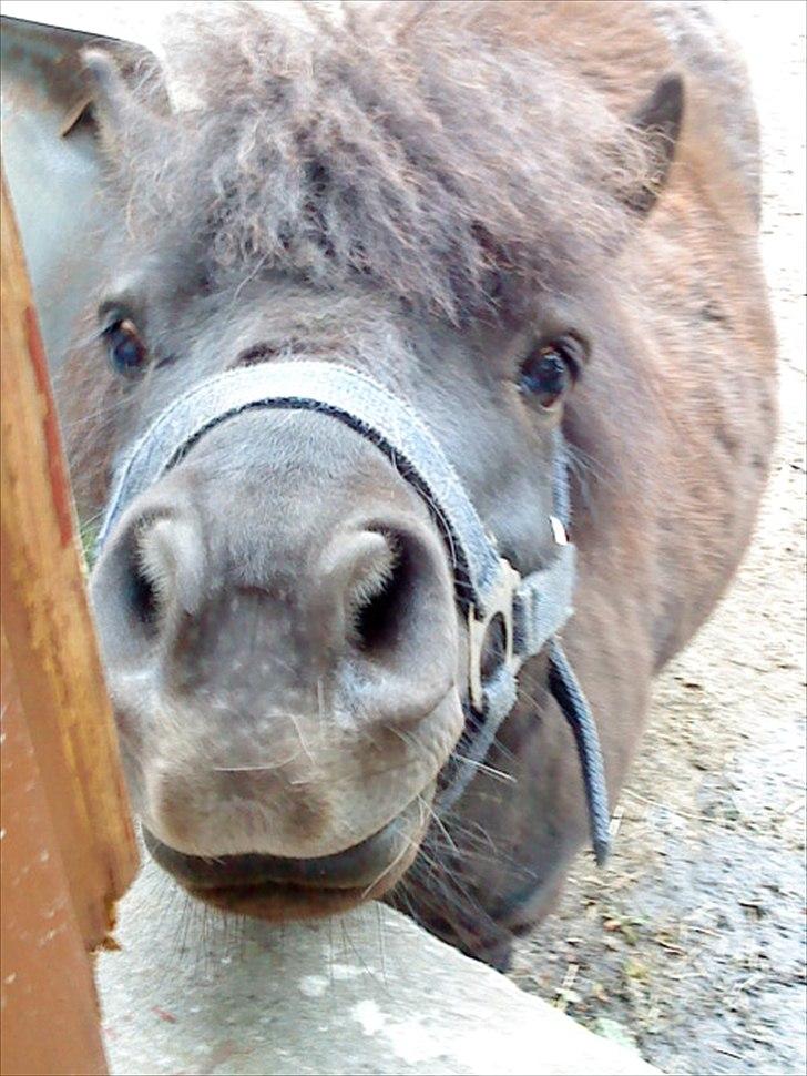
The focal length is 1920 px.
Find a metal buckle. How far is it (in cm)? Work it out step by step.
Position in the image: (482, 625)
Edge pixels: (473, 708), (508, 562)
Apparent size = √((508 − 473)² + (708 − 562)²) = 150 px
Physical size ≈ 5.5 cm
Distance = focal length × physical size ÷ apparent size = 1920 × 5.5 ÷ 150 = 70.4 cm
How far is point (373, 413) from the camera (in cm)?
65.3
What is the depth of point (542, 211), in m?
0.747
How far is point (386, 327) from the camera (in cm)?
69.2
